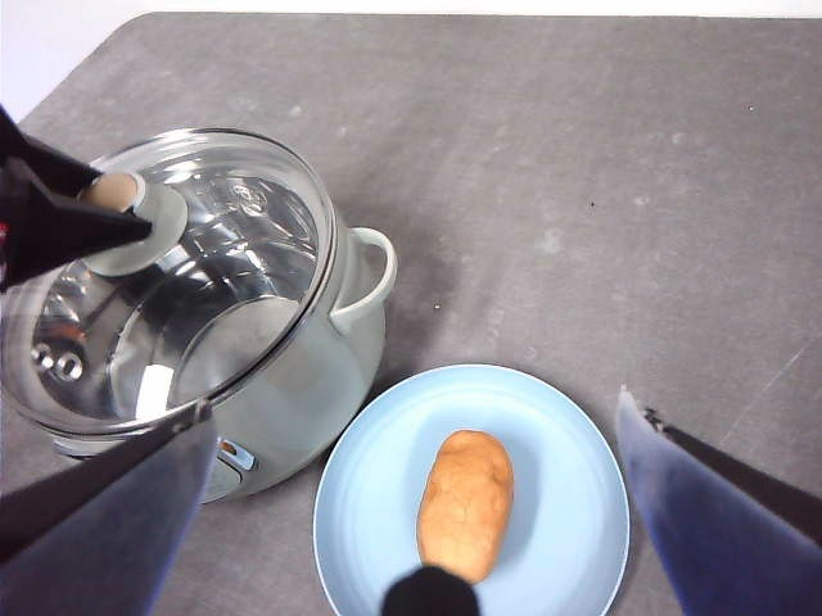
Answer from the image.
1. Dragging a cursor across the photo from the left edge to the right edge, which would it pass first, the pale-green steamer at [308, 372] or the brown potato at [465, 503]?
The pale-green steamer.
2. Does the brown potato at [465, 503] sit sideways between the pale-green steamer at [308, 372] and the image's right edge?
Yes.
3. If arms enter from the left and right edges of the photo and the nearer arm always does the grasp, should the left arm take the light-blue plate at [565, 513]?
No.
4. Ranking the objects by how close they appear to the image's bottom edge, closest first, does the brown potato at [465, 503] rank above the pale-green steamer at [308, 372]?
Yes.
